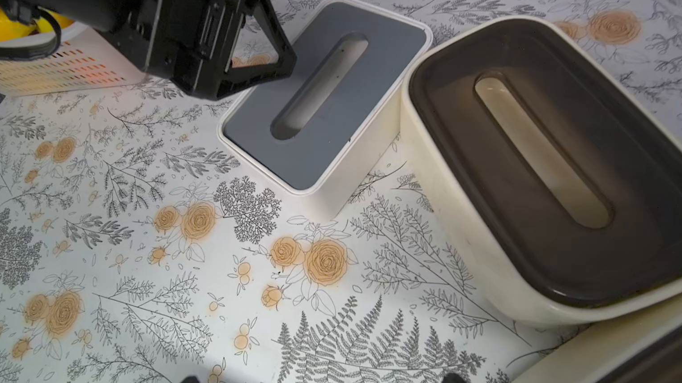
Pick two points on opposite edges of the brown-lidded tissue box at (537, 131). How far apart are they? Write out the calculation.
Real size: about 19.7 cm
Edges: (474, 28), (644, 306)
Size in the image = sqrt((644 - 474)^2 + (306 - 28)^2) = 326 px
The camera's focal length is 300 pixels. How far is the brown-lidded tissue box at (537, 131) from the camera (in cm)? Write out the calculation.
Depth = focal length * real size / size in the image = 300 * 19.7 / 326 = 18.1 cm
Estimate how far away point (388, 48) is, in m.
0.26
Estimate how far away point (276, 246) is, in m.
0.29
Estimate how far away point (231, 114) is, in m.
0.28
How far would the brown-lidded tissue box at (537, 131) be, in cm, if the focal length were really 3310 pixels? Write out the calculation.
Depth = focal length * real size / size in the image = 3310 * 19.7 / 326 = 200.0 cm
